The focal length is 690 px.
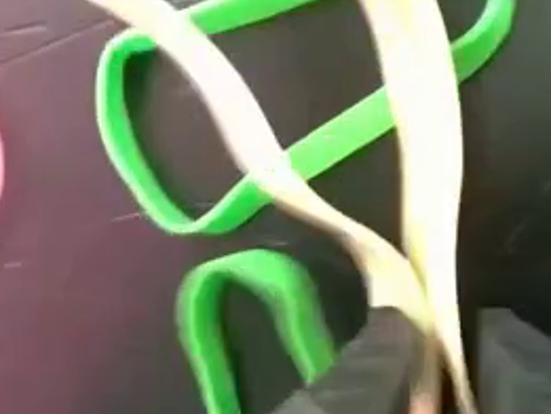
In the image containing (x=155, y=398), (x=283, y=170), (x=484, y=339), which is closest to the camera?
(x=484, y=339)

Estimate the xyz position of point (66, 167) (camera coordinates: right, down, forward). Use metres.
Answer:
(-0.038, -0.007, 0.135)

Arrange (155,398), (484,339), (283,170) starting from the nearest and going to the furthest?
(484,339) < (283,170) < (155,398)

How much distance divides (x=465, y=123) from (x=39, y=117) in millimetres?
80

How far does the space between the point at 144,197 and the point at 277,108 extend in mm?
29

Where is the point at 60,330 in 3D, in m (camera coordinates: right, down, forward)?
(-0.041, 0.024, 0.141)

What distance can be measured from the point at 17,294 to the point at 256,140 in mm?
62

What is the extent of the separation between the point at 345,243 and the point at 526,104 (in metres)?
0.036

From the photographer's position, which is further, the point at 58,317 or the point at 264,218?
the point at 58,317

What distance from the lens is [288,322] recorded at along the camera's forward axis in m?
0.119

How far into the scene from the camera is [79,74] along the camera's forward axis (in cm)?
13.1

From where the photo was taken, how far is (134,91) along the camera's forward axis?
0.417 feet

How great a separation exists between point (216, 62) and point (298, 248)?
0.034 metres

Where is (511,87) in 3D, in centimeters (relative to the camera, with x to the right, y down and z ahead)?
(3.6, -1.8, 10.1)

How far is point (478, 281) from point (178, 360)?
58 millimetres

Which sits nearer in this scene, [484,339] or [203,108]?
[484,339]

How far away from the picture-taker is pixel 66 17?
0.131 meters

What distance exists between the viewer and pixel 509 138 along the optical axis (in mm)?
102

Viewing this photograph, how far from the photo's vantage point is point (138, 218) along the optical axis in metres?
0.130

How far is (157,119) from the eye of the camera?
0.414 ft

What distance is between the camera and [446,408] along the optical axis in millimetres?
104

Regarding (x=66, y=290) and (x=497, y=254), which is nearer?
(x=497, y=254)

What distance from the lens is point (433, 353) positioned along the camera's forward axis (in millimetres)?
102
